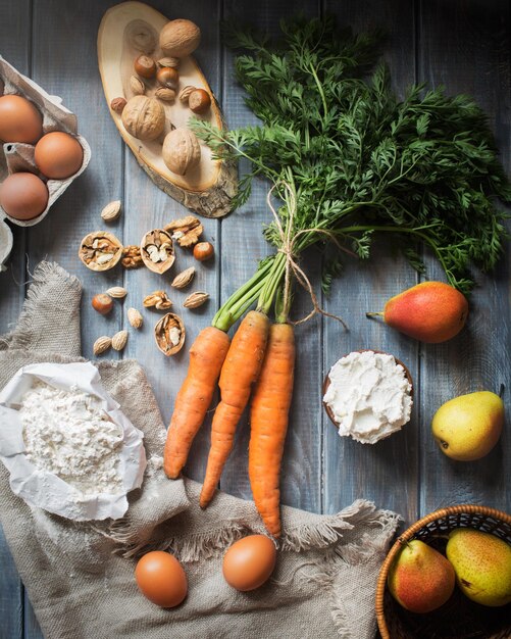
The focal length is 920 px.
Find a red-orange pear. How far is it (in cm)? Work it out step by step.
Pixel: (427, 311)
Edges: (366, 313), (467, 310)
Size in the image = sqrt((467 - 366)^2 + (313 - 310)^2) = 101 px
Actual size: about 10.0 cm
Depth = focal length * actual size / size in the image = 920 * 10.0 / 101 = 91.1 cm
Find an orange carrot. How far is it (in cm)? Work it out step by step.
Pixel: (271, 424)
Edges: (267, 530), (279, 324)
Size in the image = sqrt((279 - 267)^2 + (530 - 324)^2) = 206 px
Actual size: about 20.8 cm
Depth = focal length * actual size / size in the image = 920 * 20.8 / 206 = 92.9 cm
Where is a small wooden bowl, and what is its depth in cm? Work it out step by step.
Pixel: (361, 351)
Edges: (321, 400), (400, 359)
Size in the image = sqrt((400 - 321)^2 + (400 - 359)^2) = 89 px
Actual size: about 8.9 cm
Depth = focal length * actual size / size in the image = 920 * 8.9 / 89 = 92.0 cm
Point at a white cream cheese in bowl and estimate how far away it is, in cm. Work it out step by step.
Pixel: (368, 395)
Edges: (361, 351), (374, 443)
Size in the image = sqrt((374 - 361)^2 + (443 - 351)^2) = 93 px
Actual size: about 9.1 cm
Depth = focal length * actual size / size in the image = 920 * 9.1 / 93 = 90.0 cm
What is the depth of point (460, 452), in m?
0.911
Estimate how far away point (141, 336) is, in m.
0.953
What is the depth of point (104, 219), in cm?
94.9
